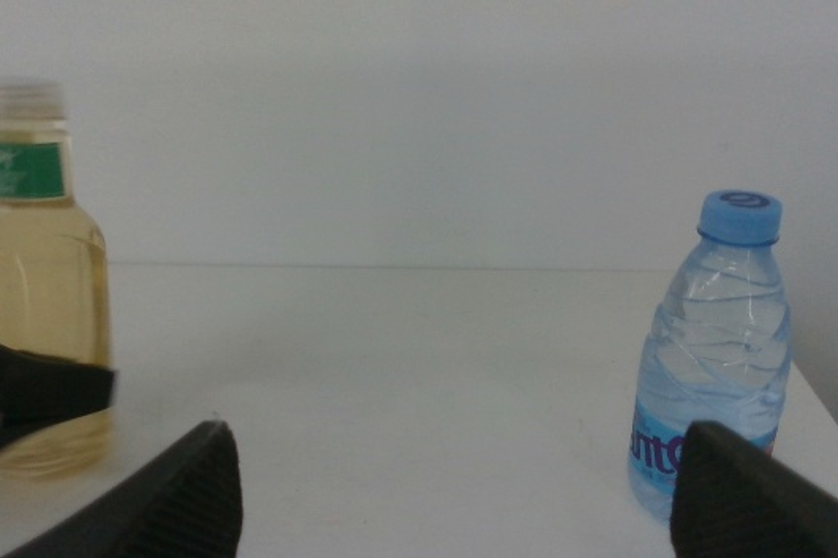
Input: The tea bottle seen at (x=33, y=301) sideways from the fingers: how far?
(A) right: 7.6 inches
(B) left: 7.6 inches
Output: (B) left: 7.6 inches
Input: How far must you still advance to be level with the tea bottle seen at (x=33, y=301)?
(A) 8.6 inches
(B) 5.9 inches
Output: (A) 8.6 inches
